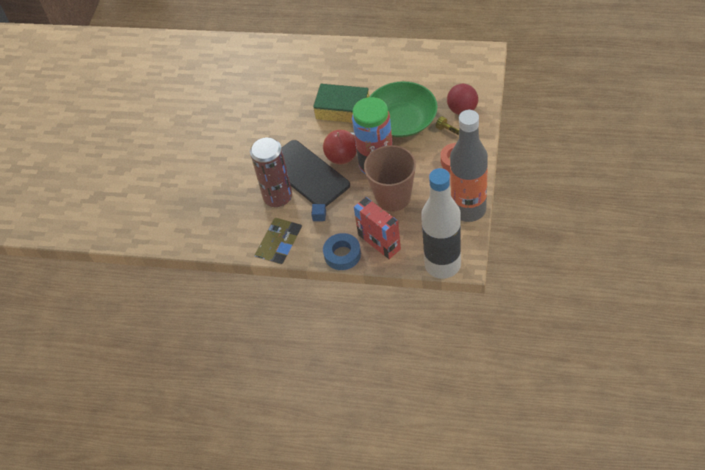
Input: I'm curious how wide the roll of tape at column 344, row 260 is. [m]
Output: ~0.06 m
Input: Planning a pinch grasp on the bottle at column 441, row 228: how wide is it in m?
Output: ~0.06 m
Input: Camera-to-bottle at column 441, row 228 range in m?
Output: ~1.49 m
